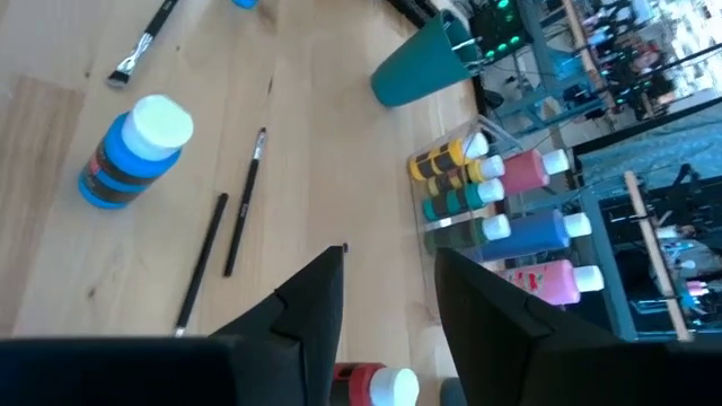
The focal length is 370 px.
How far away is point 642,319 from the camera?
8.639 ft

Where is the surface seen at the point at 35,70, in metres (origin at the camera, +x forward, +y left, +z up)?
(0.226, 0.201, 0.081)

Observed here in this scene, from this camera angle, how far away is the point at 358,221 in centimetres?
39.9

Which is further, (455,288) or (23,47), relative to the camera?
(23,47)

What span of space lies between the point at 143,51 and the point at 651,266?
142.59 inches

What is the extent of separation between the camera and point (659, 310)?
260.1 cm

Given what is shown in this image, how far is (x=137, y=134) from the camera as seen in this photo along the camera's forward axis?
0.168 m

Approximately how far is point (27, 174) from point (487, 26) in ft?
12.663

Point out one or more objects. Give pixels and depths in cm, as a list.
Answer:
- red bottle [378, 386]: 24.0 cm

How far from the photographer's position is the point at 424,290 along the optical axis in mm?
450

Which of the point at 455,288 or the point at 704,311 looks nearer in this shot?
the point at 455,288

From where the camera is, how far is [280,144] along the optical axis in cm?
35.1

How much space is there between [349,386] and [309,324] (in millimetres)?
219

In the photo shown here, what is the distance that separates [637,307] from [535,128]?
191.2 centimetres

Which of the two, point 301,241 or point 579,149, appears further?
point 579,149

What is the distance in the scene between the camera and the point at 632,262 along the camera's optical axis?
116.31 inches

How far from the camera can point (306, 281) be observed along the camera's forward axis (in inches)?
3.18

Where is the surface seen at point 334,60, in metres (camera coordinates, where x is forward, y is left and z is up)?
(0.451, 0.031, 0.173)
